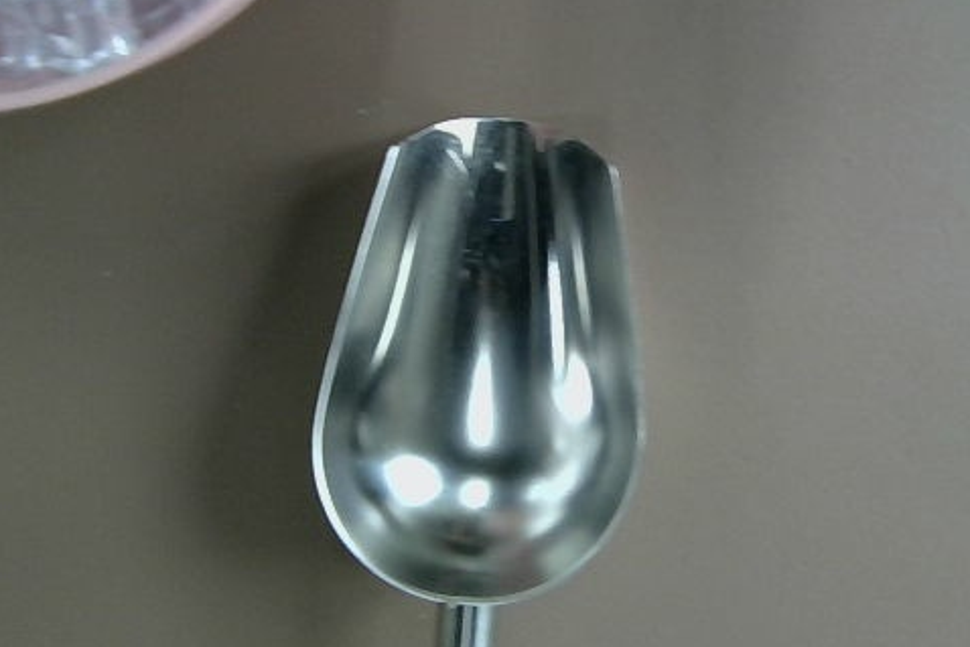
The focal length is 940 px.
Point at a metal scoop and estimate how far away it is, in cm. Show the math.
Position in the image: (479, 408)
Edges: (318, 412), (632, 475)
Apparent span = sqrt((632 - 318)^2 + (475 - 412)^2) = 320 px
Physical span ≈ 9.7 cm
Distance = focal length * physical span / apparent span = 940 * 9.7 / 320 = 28.5 cm
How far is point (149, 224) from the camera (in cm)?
30.7
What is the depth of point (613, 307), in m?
0.295
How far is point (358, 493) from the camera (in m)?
0.279
